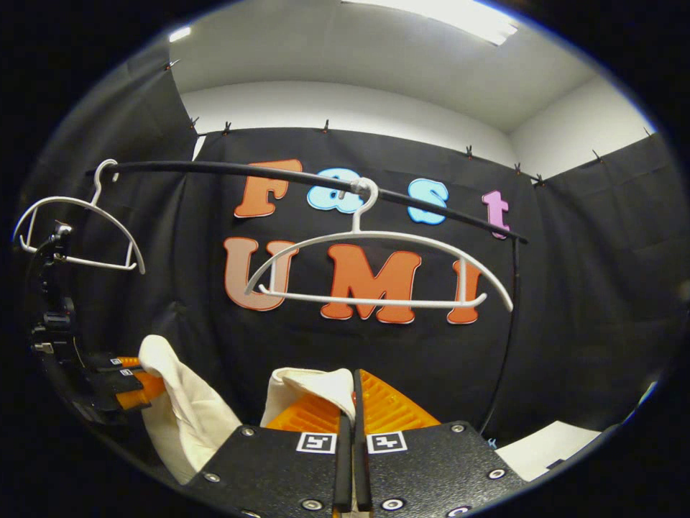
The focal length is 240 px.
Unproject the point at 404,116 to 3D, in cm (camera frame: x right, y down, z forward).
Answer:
(50.4, -139.9, 158.9)

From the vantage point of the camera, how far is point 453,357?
2.833 ft

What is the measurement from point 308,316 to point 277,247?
34.0 centimetres

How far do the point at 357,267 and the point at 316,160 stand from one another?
601 millimetres

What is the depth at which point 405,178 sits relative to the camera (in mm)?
1012

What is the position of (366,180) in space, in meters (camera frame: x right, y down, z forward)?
(0.035, -0.141, 0.347)

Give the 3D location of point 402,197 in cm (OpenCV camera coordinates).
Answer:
(9.6, -11.8, 36.8)

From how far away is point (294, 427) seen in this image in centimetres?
7.4

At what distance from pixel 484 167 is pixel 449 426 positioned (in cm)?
143.8

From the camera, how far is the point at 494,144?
67.51 inches

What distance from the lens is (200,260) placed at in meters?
0.83

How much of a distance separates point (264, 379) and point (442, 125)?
2474 mm

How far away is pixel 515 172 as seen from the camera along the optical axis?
43.23 inches

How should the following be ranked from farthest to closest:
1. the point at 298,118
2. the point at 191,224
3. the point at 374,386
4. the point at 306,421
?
1. the point at 298,118
2. the point at 191,224
3. the point at 374,386
4. the point at 306,421

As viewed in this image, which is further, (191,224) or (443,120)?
(443,120)

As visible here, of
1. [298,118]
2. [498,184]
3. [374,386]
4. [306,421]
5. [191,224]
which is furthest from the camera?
[298,118]

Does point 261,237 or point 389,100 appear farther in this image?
point 389,100

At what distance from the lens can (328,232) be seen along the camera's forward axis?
0.98 metres

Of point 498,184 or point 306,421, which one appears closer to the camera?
point 306,421

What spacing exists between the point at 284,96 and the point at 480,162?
1538 mm

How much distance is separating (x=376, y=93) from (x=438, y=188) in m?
1.46

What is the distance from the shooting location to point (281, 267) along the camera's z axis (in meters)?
0.91

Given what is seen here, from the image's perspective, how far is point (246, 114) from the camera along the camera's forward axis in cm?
121.6
